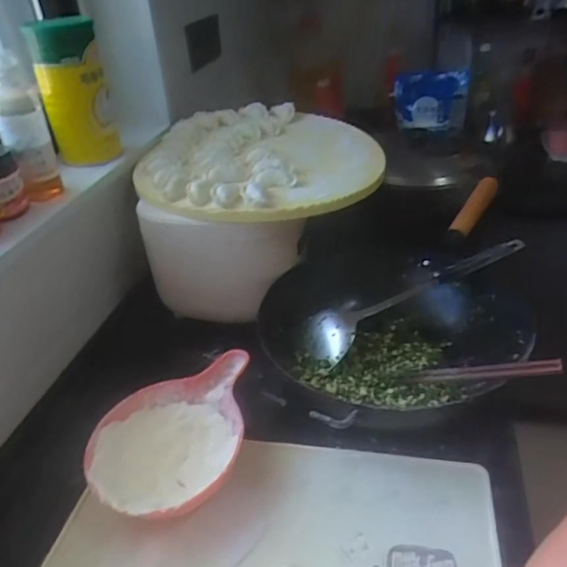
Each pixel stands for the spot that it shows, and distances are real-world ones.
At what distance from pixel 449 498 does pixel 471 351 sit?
23.3 cm

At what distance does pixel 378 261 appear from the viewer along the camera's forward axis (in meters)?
0.81

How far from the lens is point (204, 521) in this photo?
1.834 ft

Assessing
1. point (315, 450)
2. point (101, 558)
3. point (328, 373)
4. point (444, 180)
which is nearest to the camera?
point (101, 558)

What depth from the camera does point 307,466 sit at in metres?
0.60

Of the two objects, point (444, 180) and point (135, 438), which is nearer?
point (135, 438)

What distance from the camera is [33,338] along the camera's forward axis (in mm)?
809

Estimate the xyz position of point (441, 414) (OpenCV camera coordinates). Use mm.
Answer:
(163, 135, 548)

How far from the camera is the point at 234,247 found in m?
0.76

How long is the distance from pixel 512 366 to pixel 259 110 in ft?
2.35

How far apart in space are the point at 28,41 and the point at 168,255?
368 millimetres

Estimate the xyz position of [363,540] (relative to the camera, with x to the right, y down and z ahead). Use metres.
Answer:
(0.079, 0.256, 0.530)

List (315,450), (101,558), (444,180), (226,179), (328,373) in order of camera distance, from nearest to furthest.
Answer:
(101,558) < (315,450) < (328,373) < (226,179) < (444,180)

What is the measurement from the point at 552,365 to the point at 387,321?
0.29 m

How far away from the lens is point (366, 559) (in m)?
0.51

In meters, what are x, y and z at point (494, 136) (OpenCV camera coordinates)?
(0.542, -0.378, 1.359)

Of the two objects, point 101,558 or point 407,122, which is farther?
point 407,122

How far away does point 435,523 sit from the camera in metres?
0.54

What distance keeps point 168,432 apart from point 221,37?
834 mm

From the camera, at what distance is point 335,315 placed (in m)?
0.72

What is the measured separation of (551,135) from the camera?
4.608ft

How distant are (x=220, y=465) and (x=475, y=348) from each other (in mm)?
383

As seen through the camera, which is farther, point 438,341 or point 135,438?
point 438,341
